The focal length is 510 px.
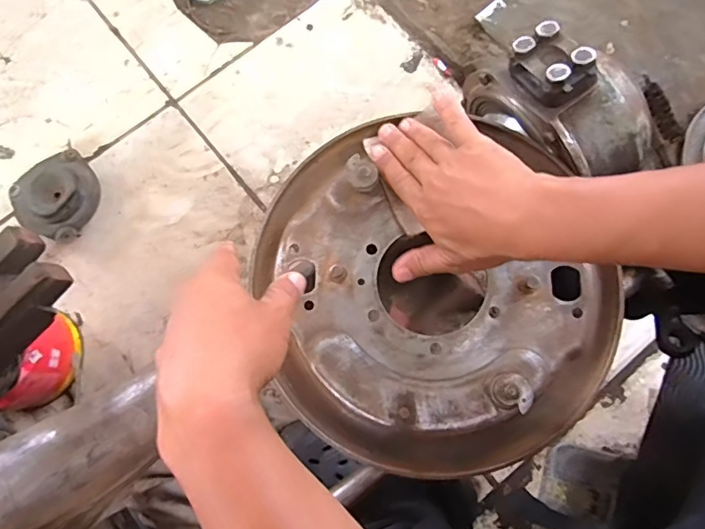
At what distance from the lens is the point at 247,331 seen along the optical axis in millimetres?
280

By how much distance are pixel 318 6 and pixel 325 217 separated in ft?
2.08

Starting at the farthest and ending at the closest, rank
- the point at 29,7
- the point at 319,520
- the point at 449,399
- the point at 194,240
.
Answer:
the point at 29,7 → the point at 194,240 → the point at 449,399 → the point at 319,520

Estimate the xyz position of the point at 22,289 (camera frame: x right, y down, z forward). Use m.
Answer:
(-0.371, 0.028, 0.573)

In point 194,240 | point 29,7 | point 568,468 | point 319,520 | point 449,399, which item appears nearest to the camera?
point 319,520

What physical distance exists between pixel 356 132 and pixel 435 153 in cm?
8.9

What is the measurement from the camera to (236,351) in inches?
10.41

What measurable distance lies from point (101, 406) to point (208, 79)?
626 mm

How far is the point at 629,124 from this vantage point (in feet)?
1.48

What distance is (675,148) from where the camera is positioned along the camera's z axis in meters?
0.79

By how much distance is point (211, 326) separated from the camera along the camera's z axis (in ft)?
0.90

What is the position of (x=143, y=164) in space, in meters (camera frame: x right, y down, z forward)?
(-0.350, -0.167, 0.853)

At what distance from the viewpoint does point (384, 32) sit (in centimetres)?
90.0

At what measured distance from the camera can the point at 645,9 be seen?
0.88 meters

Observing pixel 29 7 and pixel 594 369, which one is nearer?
pixel 594 369

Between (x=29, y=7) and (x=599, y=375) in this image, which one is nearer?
(x=599, y=375)

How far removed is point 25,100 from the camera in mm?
878

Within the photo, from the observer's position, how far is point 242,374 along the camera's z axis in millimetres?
256

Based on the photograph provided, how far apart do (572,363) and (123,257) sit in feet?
2.22

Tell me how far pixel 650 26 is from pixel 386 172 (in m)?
0.73

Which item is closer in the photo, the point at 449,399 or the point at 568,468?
the point at 449,399

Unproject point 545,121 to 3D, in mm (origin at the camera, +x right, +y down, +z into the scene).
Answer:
(166, -122, 438)

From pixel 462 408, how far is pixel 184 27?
824 mm
